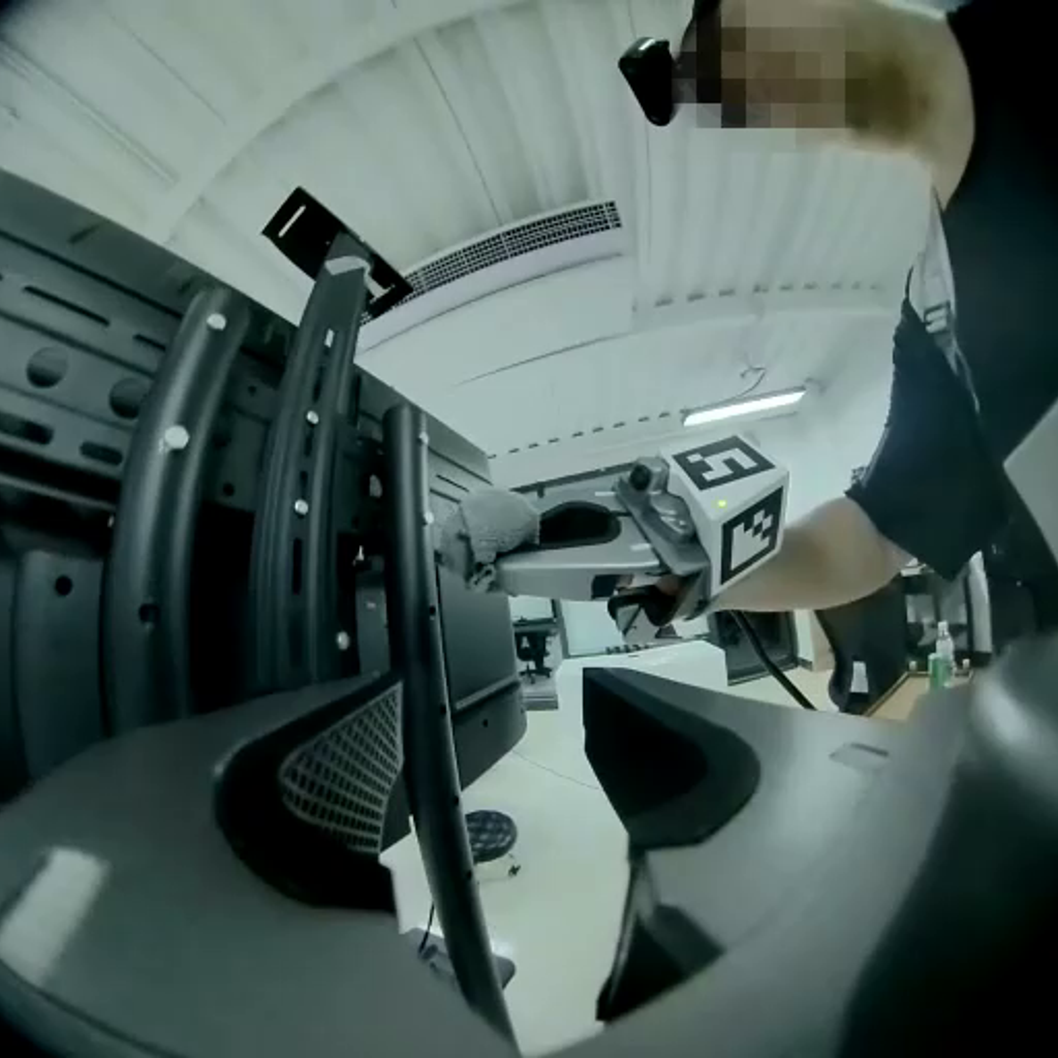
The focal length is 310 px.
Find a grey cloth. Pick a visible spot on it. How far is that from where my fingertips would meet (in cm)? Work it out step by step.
Where the fingertips would meet: at (515, 666), depth ≈ 11.0 cm
Grey cloth: at (492, 523), depth ≈ 17.6 cm
Ahead = object depth - fingertip depth = 17.6 - 11.0 = 6.6 cm
Right of the fingertips ≈ -0.9 cm
Down from the fingertips ≈ -5.3 cm
Straight-line distance = √(ahead² + right² + down²) = √(6.6² + (-0.9)² + (-5.3)²) = 8.5 cm
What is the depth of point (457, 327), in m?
1.464
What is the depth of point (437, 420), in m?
0.673
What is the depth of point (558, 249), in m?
1.065
